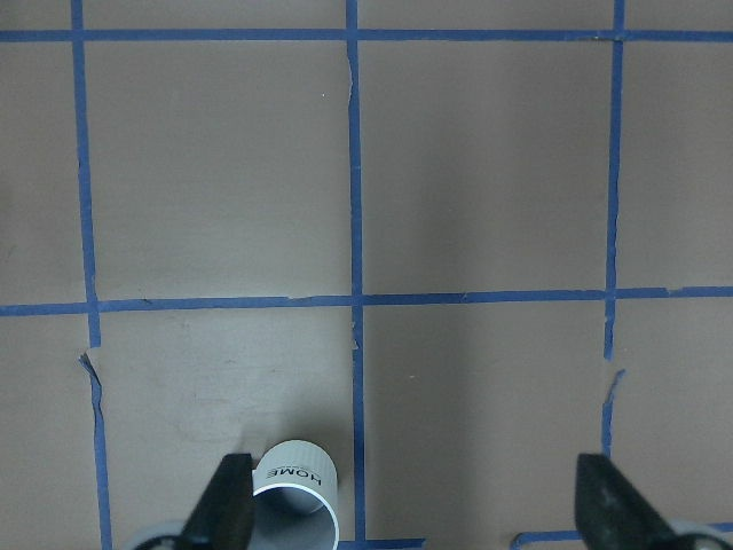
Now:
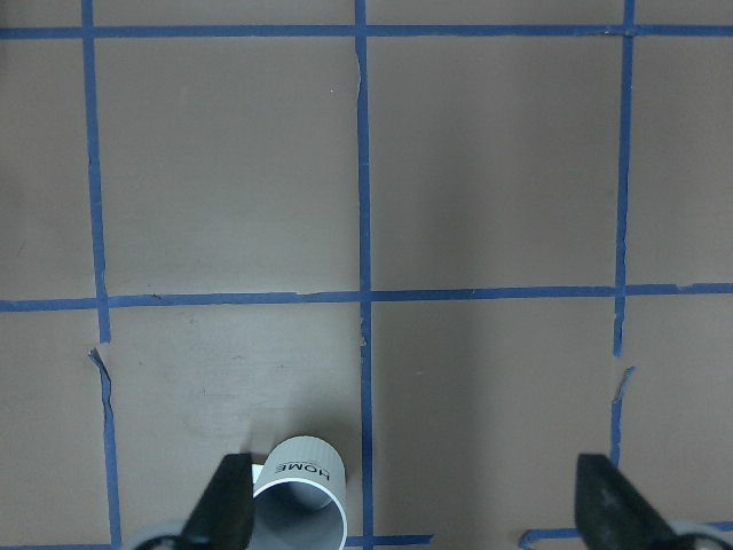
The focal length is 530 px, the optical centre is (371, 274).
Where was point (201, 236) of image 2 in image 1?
[191, 240]
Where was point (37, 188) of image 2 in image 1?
[26, 192]
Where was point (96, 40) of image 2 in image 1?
[86, 43]
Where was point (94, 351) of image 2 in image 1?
[84, 355]
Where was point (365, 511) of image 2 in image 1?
[358, 515]
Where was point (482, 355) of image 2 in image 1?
[474, 359]
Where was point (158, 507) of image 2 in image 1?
[149, 512]
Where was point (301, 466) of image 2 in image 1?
[293, 471]
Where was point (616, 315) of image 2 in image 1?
[607, 318]
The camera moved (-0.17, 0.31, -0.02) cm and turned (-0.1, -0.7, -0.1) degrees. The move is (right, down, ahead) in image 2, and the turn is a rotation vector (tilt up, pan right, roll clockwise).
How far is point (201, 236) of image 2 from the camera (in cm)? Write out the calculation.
Same point in image 1: (191, 240)
Lens distortion: small
Corrected for the turn = (191, 240) rotated by (0.1, 0.7, 0.1) degrees = (198, 239)
Shift in x = 198 - 201 = -3 px, too small to triangulate
Estimated depth ≈ 48.0 cm
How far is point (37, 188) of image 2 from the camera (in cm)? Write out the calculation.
Same point in image 1: (26, 192)
Lens distortion: small
Corrected for the turn = (26, 192) rotated by (0.1, 0.7, 0.1) degrees = (35, 191)
Shift in y = 191 - 188 = 3 px, too small to triangulate
Estimated depth ≈ 47.1 cm
